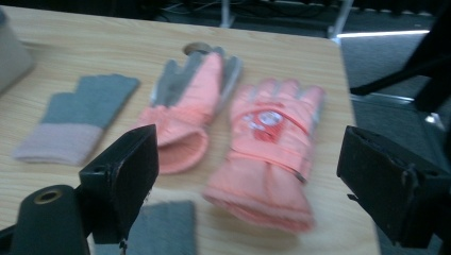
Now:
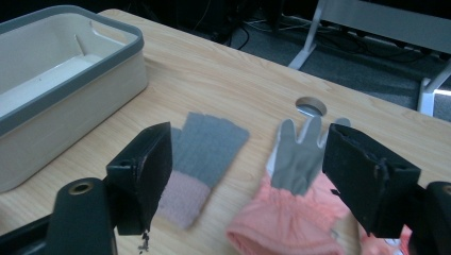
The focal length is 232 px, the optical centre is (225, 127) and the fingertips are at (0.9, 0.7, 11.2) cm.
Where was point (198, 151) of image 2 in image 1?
[88, 103]
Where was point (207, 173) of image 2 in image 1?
[98, 118]
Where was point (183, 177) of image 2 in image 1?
[74, 126]
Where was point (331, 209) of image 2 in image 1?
[197, 108]
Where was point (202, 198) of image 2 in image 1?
[95, 137]
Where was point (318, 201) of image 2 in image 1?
[187, 106]
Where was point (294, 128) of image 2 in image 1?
[176, 65]
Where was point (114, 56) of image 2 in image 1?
out of view
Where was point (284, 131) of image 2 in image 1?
[168, 69]
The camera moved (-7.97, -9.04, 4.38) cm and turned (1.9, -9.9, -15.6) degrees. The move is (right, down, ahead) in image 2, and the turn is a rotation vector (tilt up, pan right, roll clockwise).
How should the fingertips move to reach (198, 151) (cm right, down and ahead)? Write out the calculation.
Match in image 1: (88, 103)
Lens distortion: small
Corrected for the turn = (88, 103) rotated by (-1.9, 9.9, 15.6) degrees = (147, 84)
Parallax in y = 84 - 151 = -67 px
Pixels from centre = 84 - 127 = -43 px
Depth = (focal length × move down - pixels from centre × move ahead) / parallax = (232 × (-9.04) - (-43) × 4.38) / (-67) = (-2097.28 - (-188.34)) / (-67) = -1908.94 / (-67) = 28.5 cm
Right of the camera = (x - centre x) × depth / focal length = (198 - 225) × 28.5 / 232 = -3.3 cm
Down from the camera = (y - centre y) × depth / focal length = (151 - 127) × 28.5 / 232 = 2.9 cm
Offset = (right, down, depth) - fingertips = (-3.3, 2.9, 28.5) - (0.9, 0.7, 11.2) = (-4.2, 2.2, 17.3) cm
If I closed now, would that point be between the fingertips? no
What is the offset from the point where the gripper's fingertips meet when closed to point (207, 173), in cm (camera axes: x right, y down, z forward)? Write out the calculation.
Match in image 1: (98, 118)
Lens distortion: small
Corrected for the turn = (98, 118) rotated by (-1.9, 9.9, 15.6) degrees = (151, 100)
Parallax in y = 100 - 173 = -73 px
Pixels from centre = 100 - 127 = -27 px
Depth = (focal length × move down - pixels from centre × move ahead) / parallax = (232 × (-9.04) - (-27) × 4.38) / (-73) = (-2097.28 - (-118.26)) / (-73) = -1979.02 / (-73) = 27.1 cm
Right of the camera ≈ -2.0 cm
Down from the camera ≈ 5.5 cm
Offset = (right, down, depth) - fingertips = (-2.0, 5.5, 27.1) - (0.9, 0.7, 11.2) = (-2.9, 4.8, 15.9) cm
If I closed now, would that point be between the fingertips? no
